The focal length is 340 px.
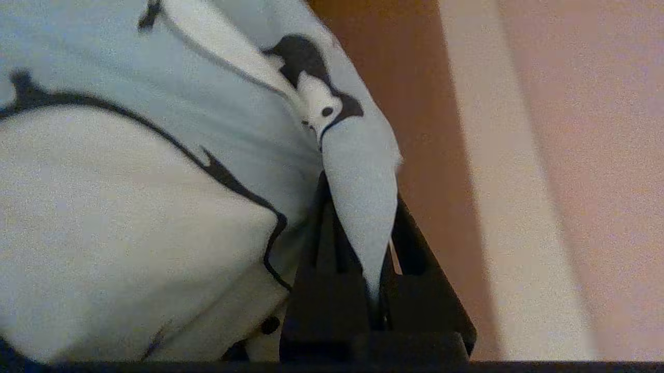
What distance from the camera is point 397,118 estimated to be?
56.1 centimetres

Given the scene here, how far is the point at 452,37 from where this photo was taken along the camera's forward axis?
59.3cm
